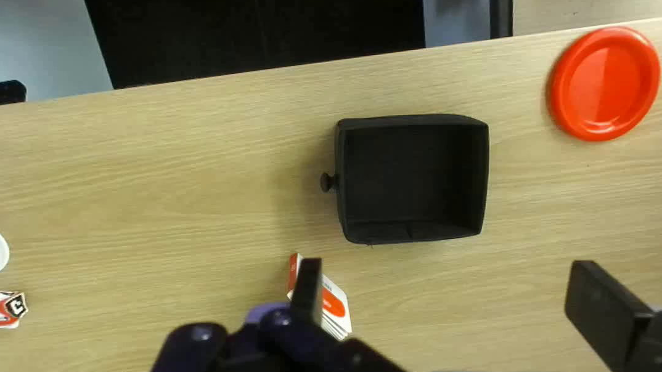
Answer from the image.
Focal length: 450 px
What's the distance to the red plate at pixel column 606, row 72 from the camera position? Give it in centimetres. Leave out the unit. 55.2
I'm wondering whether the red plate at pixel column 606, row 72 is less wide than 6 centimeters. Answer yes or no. No
